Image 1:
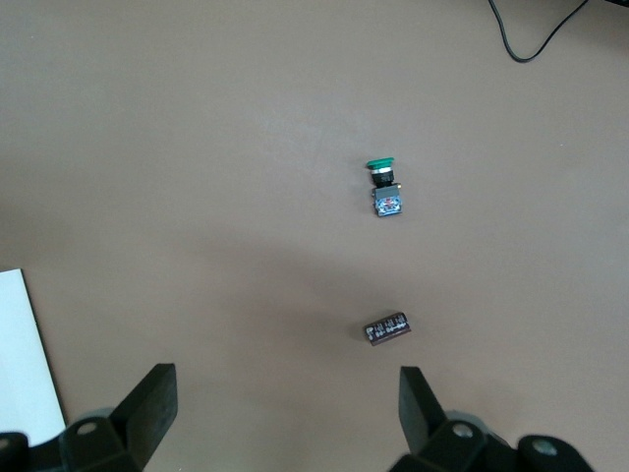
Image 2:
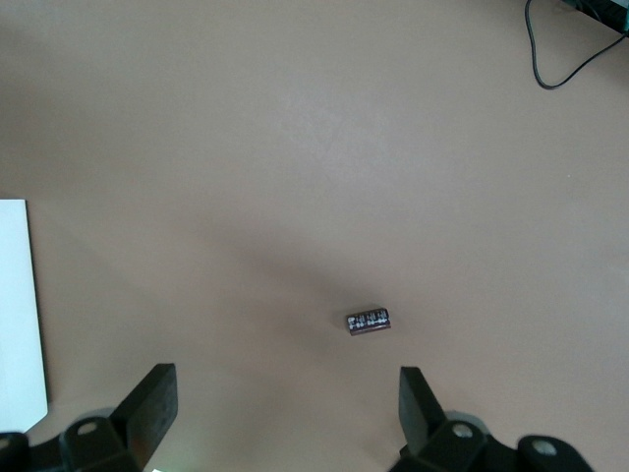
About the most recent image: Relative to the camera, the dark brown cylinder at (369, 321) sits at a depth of 22.4 inches.
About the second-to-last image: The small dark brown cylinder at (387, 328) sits 16.2 inches from the gripper's fingertips.
